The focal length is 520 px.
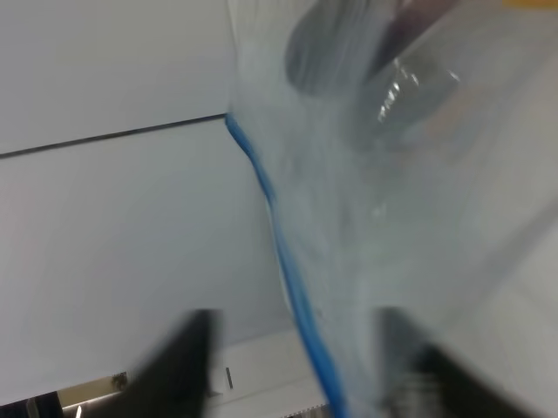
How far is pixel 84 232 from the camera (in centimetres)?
49.9

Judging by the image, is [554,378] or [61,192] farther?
[61,192]

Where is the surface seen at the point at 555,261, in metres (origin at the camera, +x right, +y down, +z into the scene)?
(0.137, 0.024, 0.261)

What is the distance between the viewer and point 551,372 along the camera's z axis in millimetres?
281

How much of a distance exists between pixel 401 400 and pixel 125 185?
0.437 meters

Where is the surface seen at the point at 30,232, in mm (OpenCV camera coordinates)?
(-229, 19, 494)

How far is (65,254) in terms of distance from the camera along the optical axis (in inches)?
19.73

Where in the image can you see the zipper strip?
(291, 287)

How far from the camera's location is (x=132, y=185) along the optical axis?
1.631ft

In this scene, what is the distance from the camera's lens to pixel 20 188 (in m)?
0.486

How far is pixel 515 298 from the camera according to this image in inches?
11.66

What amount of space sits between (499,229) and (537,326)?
5.5 cm

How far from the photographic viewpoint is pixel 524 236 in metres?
0.281

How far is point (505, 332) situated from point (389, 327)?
9.48 inches

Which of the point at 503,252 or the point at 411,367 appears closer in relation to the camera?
the point at 411,367

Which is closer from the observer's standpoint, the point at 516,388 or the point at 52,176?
the point at 516,388

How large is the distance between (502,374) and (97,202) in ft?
1.207

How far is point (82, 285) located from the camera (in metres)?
0.510
